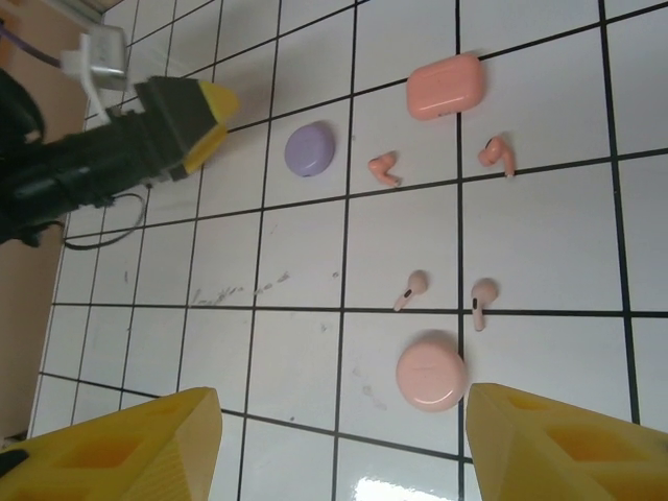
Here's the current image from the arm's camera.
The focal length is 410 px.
Is the pink case at pixel x=445, y=86 nearer than 13 cm to the camera or not?
A. No B. Yes
A.
Would point x=533, y=118 be farther from the viewpoint than point x=307, y=368?
A. Yes B. No
B.
I need to know which of point x=193, y=42 and point x=324, y=327 is farther from the camera.
A. point x=324, y=327 B. point x=193, y=42
B.
Could you check if point x=415, y=337 is closer to the camera than 70 cm?
A. Yes B. No
A.
